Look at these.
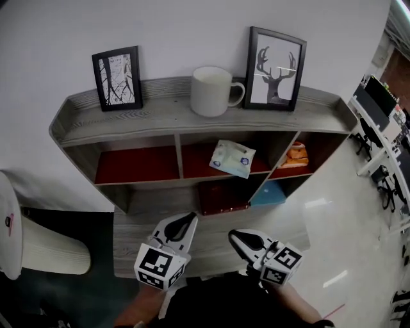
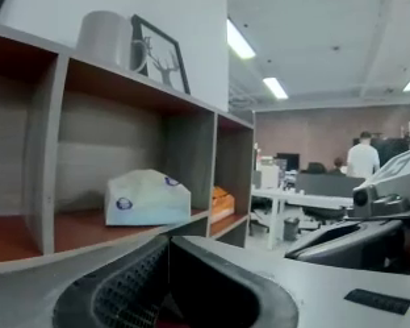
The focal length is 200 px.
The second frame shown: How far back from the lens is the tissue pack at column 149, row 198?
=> The distance from the camera to the tissue pack at column 149, row 198 is 28.0cm.
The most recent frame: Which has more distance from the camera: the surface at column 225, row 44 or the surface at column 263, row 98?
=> In terms of distance to the camera, between the surface at column 263, row 98 and the surface at column 225, row 44 the larger belongs to the surface at column 263, row 98.
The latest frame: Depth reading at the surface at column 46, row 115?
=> The range from the camera to the surface at column 46, row 115 is 14.9cm.
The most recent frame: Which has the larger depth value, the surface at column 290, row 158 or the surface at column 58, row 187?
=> Comparing the surface at column 290, row 158 with the surface at column 58, row 187, the object at greater depth is the surface at column 290, row 158.
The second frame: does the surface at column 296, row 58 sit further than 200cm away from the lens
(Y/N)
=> Y
